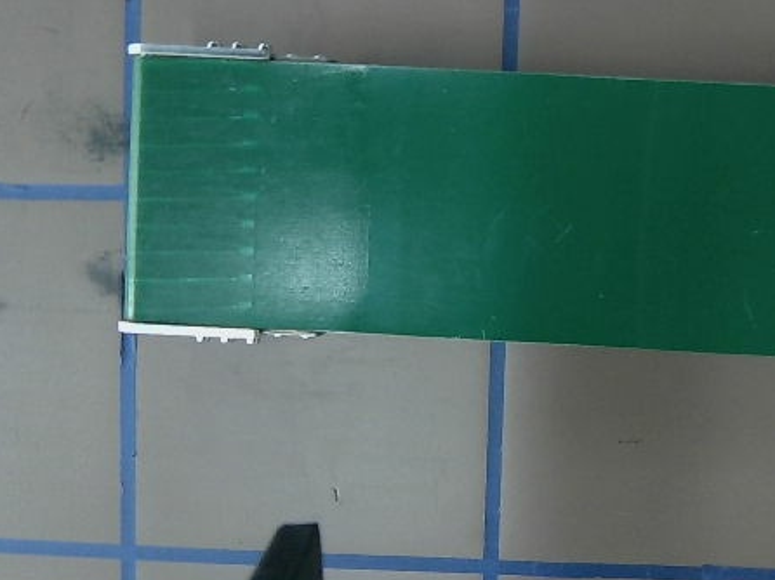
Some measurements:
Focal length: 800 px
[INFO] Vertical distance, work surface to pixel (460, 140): 75mm
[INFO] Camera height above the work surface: 515mm
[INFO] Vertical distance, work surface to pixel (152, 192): 72mm
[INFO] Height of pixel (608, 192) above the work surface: 76mm
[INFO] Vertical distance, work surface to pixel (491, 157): 75mm
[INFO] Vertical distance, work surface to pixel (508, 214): 76mm
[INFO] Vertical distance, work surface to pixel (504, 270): 76mm
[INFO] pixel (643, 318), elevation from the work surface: 78mm
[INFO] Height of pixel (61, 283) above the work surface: 0mm
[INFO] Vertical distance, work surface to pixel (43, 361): 0mm
